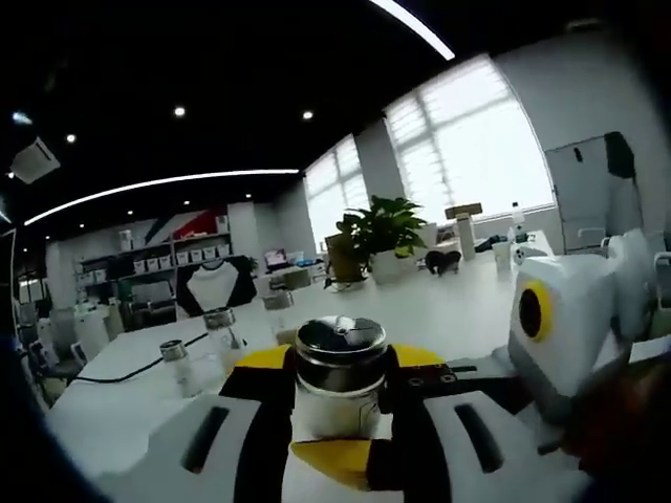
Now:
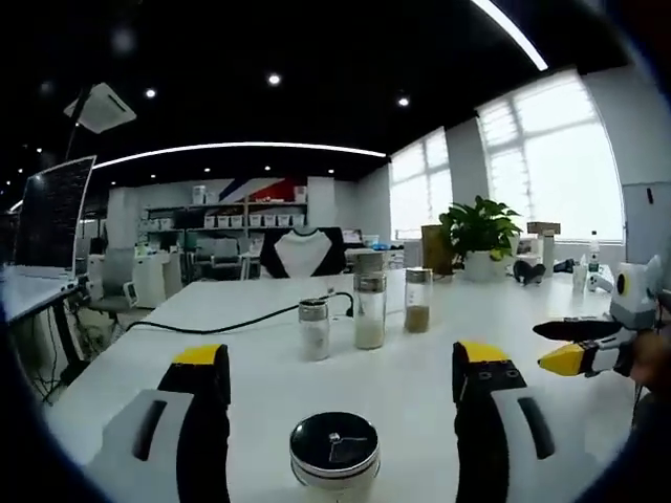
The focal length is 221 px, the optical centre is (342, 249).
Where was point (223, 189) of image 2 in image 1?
[148, 230]
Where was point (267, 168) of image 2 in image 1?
[187, 202]
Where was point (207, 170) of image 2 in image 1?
[130, 212]
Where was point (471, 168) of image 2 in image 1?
[383, 168]
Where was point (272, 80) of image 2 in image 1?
[177, 112]
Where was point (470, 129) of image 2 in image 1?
[378, 130]
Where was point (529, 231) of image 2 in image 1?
[449, 217]
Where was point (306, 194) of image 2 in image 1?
[228, 223]
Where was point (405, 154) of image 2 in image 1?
[318, 166]
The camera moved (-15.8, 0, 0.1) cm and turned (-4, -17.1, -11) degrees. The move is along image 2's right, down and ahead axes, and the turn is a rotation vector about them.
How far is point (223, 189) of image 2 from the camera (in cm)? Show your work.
In image 1: (148, 230)
Lens distortion: too large to triangulate
Estimated depth ≈ 464.1 cm
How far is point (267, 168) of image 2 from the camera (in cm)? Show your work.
In image 1: (187, 202)
Lens distortion: too large to triangulate
Estimated depth ≈ 488.6 cm
